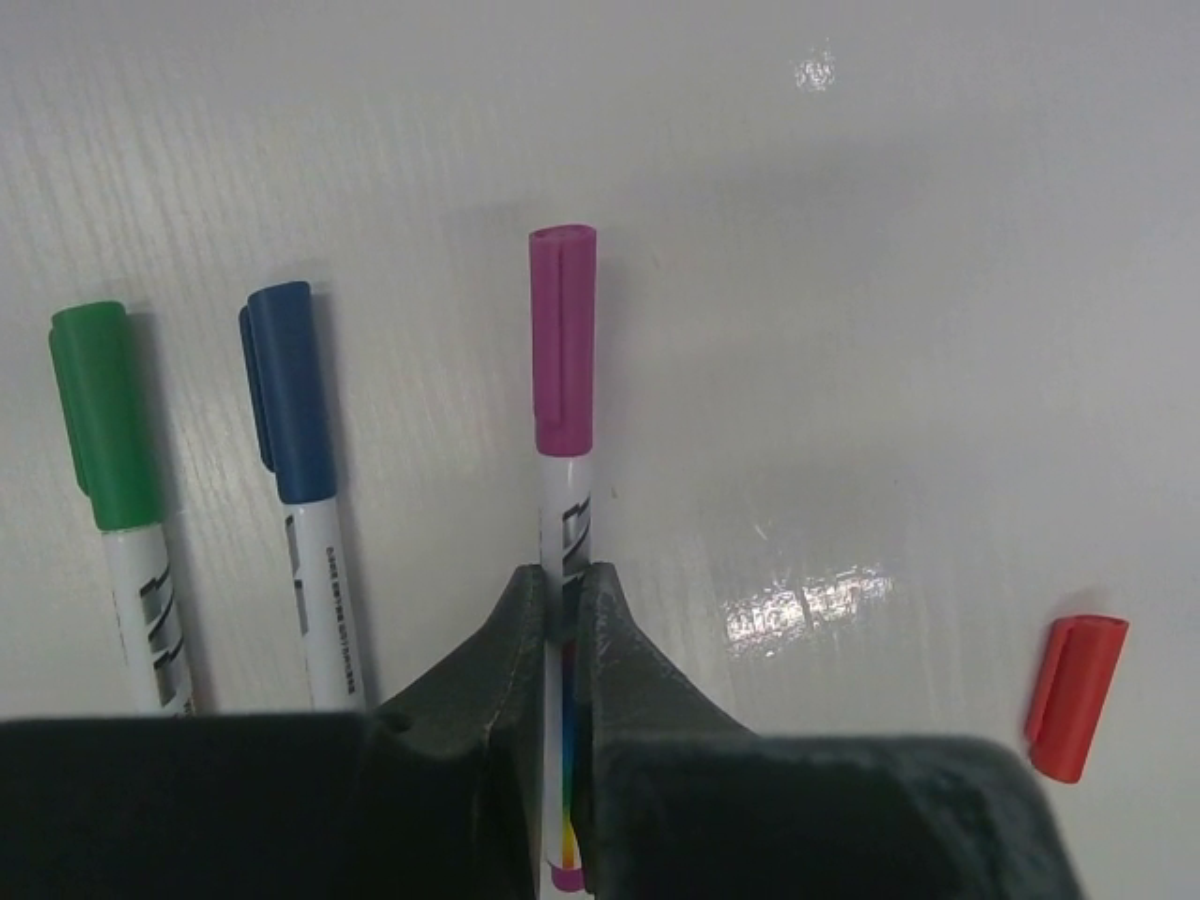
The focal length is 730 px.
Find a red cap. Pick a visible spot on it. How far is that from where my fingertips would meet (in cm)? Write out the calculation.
Where the fingertips would meet: pixel (569, 579), depth ≈ 14.8 cm
Red cap: pixel (1084, 642), depth ≈ 17.4 cm
Ahead = object depth - fingertip depth = 17.4 - 14.8 = 2.6 cm
Right of the fingertips ≈ 12.3 cm
Down from the fingertips ≈ 2.0 cm
Total distance = sqrt(ahead^2 + right^2 + down^2) = sqrt(2.6^2 + 12.3^2 + 2.0^2) = 12.7 cm
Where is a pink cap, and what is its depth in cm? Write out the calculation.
Position in the image: (559, 252)
Edge pixels: (533, 341), (593, 341)
Apparent size = 593 - 533 = 60 px
Physical size ≈ 1.1 cm
Distance = focal length * physical size / apparent size = 730 * 1.1 / 60 = 13.4 cm
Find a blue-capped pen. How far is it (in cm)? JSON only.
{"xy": [276, 314], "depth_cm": 13.6}
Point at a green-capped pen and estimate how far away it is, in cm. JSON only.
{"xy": [94, 355], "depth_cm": 13.2}
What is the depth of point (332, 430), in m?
0.148
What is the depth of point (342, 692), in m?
0.147
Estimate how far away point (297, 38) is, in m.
0.139
